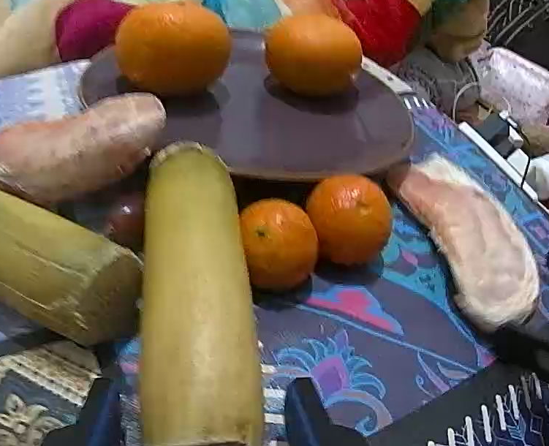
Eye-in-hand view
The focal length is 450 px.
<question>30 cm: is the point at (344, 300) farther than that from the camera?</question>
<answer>nope</answer>
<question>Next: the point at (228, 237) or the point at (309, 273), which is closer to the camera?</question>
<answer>the point at (228, 237)</answer>
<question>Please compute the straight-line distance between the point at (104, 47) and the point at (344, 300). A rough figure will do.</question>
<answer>38 cm</answer>
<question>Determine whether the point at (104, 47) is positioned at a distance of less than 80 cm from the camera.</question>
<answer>yep</answer>
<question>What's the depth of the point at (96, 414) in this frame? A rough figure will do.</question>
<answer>9 cm</answer>
